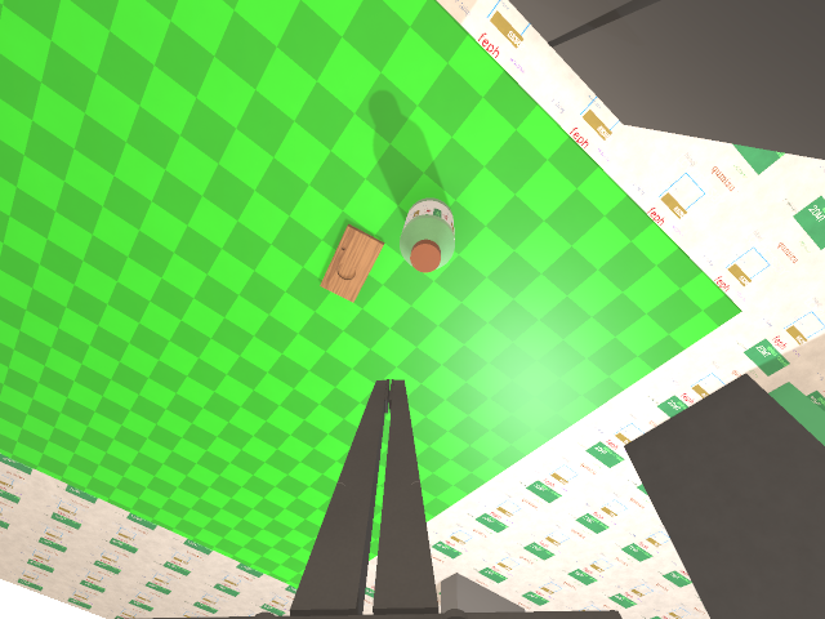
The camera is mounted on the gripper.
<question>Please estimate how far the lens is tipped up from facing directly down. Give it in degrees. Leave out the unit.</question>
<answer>30</answer>
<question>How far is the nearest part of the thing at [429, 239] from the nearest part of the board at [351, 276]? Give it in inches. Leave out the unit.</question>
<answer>1.4</answer>
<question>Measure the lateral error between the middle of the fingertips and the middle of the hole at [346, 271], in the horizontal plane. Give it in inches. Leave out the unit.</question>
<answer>5.5</answer>
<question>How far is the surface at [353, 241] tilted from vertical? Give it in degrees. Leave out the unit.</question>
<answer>90</answer>
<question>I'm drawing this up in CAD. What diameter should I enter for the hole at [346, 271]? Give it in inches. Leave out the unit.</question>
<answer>1.0</answer>
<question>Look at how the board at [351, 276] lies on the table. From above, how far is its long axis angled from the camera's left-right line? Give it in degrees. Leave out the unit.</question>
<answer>62</answer>
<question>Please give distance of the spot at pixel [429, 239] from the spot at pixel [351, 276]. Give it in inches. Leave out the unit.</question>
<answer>7.0</answer>
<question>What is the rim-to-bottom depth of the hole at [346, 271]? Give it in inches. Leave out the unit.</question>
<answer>0.2</answer>
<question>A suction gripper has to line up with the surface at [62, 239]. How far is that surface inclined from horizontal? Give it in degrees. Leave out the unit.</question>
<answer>0</answer>
